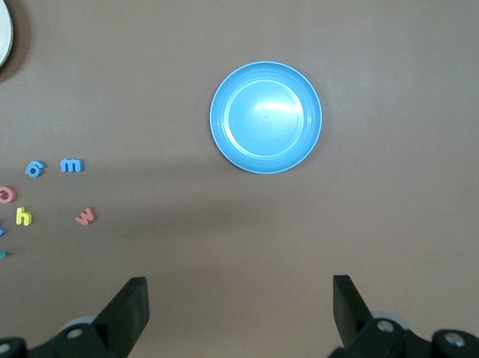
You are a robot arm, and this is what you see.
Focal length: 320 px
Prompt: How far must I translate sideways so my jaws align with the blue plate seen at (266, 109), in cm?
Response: Right 2.3 centimetres

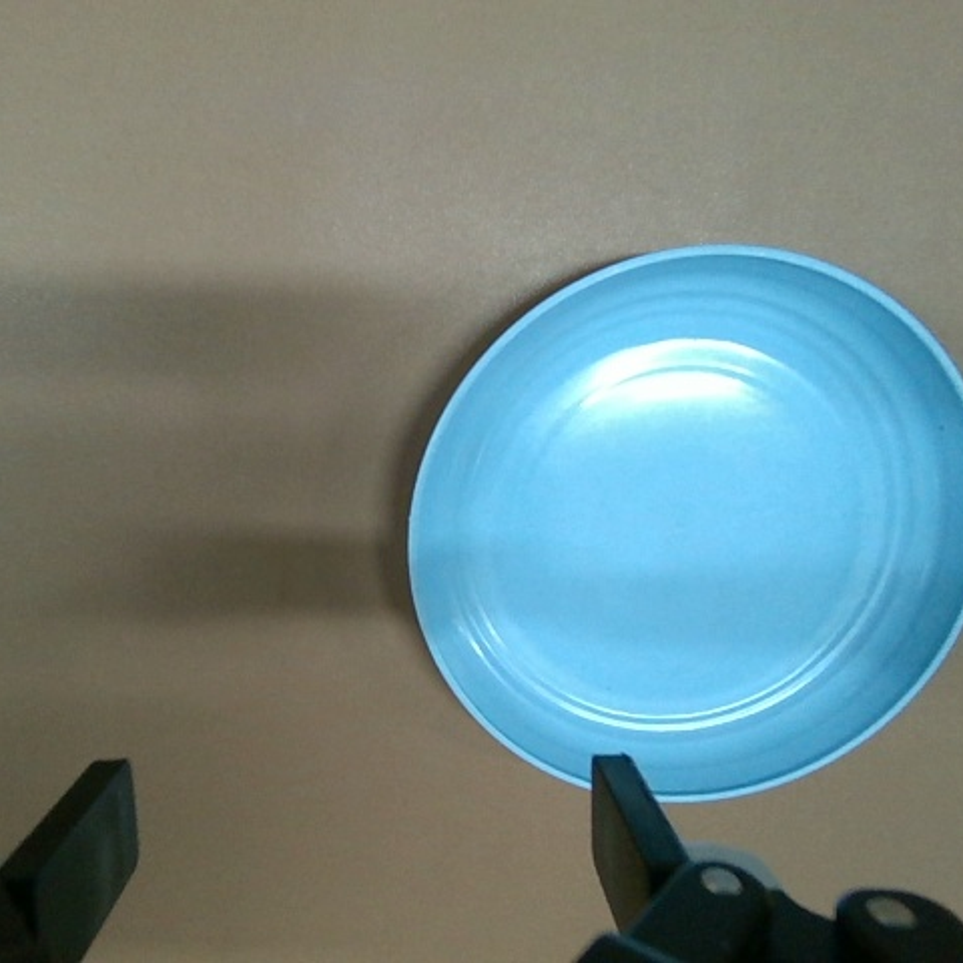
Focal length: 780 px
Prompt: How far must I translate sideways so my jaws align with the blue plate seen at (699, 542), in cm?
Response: Right 11.5 centimetres

